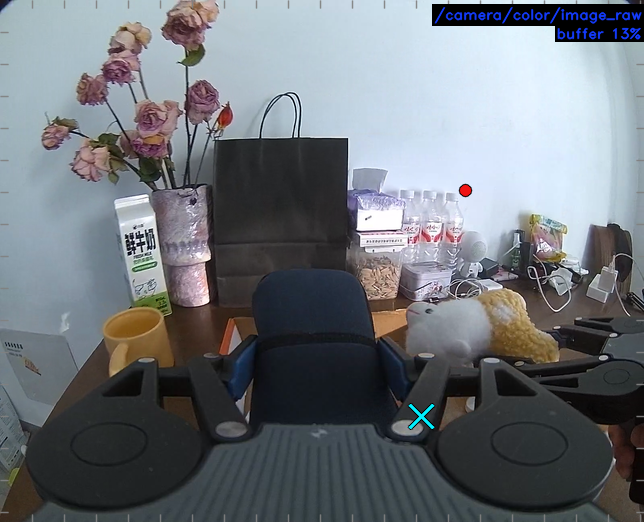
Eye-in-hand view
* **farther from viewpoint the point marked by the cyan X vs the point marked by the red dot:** The point marked by the red dot
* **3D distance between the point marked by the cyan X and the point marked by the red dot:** 0.76 meters
